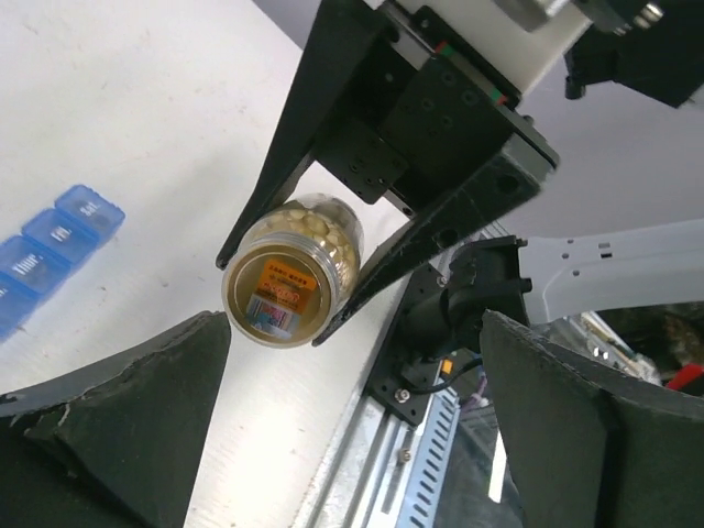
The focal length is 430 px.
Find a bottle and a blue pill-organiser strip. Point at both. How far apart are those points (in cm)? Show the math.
Bottle: at (292, 274), depth ≈ 14.5 cm
Blue pill-organiser strip: at (59, 239), depth ≈ 28.5 cm
Difference in the image plane ≈ 17.6 cm
Depth difference = 28.5 − 14.5 = 14.0 cm
Distance = √(difference in the image plane² + depth difference²) = √(17.6² + 14.0²) = 22.5 cm
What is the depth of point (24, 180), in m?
0.307
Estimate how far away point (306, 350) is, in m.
0.384
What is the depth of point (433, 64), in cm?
15.0
